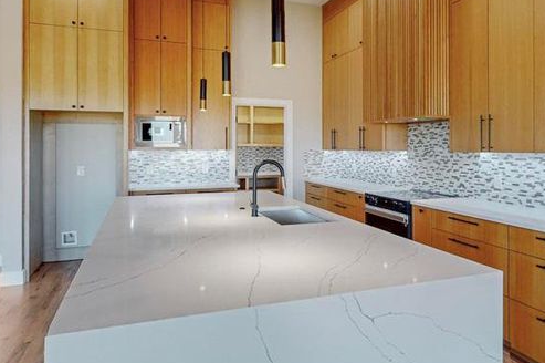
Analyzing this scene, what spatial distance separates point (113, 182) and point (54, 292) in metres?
1.55

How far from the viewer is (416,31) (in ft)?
12.2

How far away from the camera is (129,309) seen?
4.37 feet

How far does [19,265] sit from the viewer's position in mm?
5020

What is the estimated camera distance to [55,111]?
549 cm

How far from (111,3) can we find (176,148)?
1750 millimetres

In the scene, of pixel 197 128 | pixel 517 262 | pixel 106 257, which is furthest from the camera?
pixel 197 128

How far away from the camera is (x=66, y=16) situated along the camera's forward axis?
4950 mm

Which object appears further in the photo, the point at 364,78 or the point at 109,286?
the point at 364,78

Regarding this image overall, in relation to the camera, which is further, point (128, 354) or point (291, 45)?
point (291, 45)

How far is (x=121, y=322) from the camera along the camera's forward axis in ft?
4.08

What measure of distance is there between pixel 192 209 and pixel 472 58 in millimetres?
2413

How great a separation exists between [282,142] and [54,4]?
3108 mm

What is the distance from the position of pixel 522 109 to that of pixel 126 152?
4.07 meters

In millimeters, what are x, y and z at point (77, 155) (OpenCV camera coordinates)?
(-2251, -338, 5790)

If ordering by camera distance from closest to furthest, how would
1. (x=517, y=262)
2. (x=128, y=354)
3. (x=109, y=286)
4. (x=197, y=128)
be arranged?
(x=128, y=354), (x=109, y=286), (x=517, y=262), (x=197, y=128)

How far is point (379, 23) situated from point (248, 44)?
2.27 meters

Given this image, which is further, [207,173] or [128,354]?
[207,173]

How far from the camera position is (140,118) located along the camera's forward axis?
5.48 metres

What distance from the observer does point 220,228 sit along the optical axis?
2524mm

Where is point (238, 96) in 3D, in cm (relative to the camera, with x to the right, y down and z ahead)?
(-43, -115, 611)

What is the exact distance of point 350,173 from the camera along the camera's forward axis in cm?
606

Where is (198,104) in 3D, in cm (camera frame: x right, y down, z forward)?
(-87, -96, 568)
